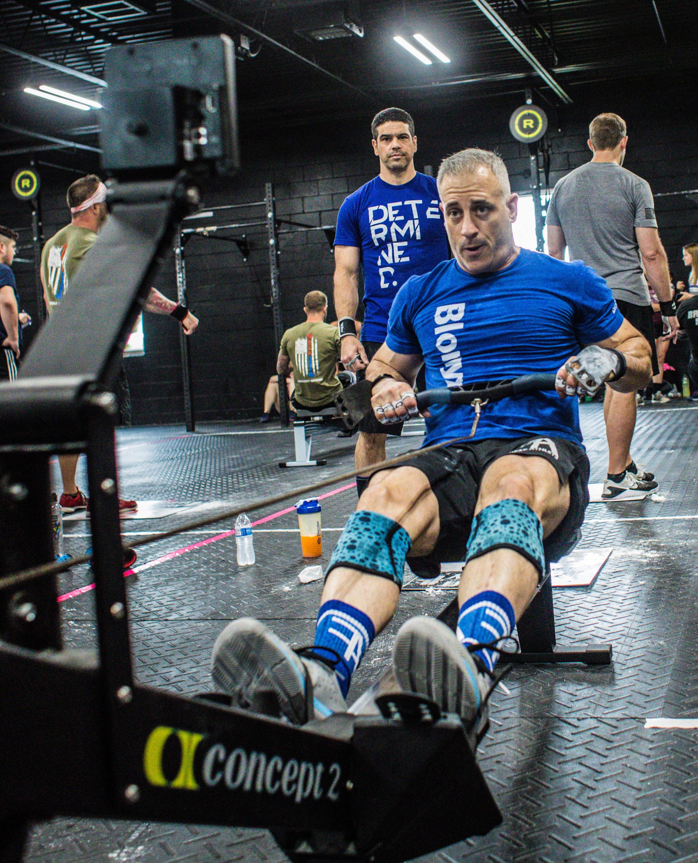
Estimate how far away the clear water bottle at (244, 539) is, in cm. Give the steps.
Edge pixels: (241, 513), (247, 565)
Physical size ≈ 18.6 cm
Size in the image = √((247 − 241)² + (565 − 513)²) = 52 px
Focal length ≈ 820 px
Distance = focal length × physical size ÷ size in the image = 820 × 18.6 ÷ 52 = 293.3 cm
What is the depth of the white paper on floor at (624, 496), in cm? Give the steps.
Edge pixels: (588, 493), (649, 493)
Physical size ≈ 26.1 cm
Size in the image = 649 − 588 = 61 px
Distance = focal length × physical size ÷ size in the image = 820 × 26.1 ÷ 61 = 350.9 cm
